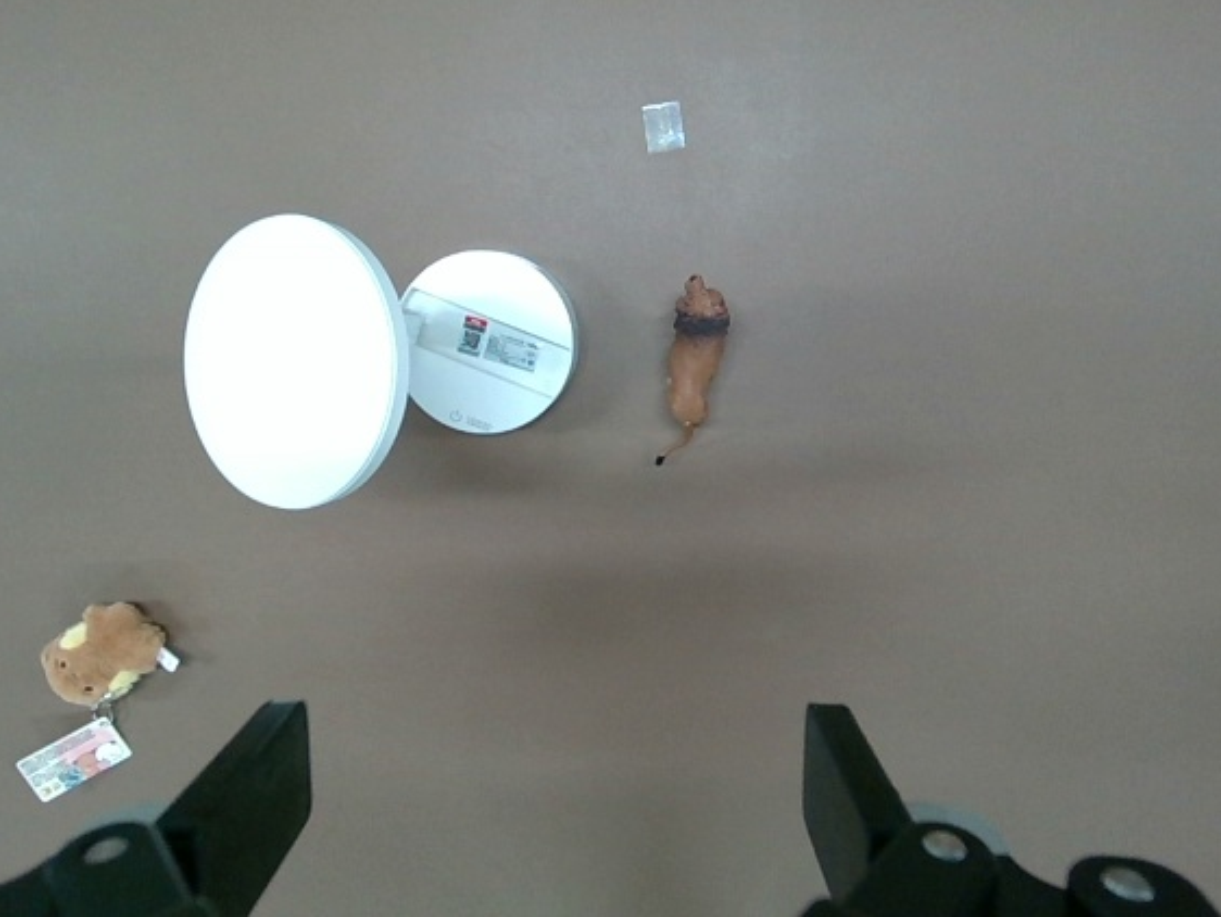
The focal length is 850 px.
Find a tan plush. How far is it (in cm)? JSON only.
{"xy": [96, 661], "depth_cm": 58.2}
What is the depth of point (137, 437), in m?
0.596
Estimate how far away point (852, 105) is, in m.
0.531
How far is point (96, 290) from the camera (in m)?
0.582
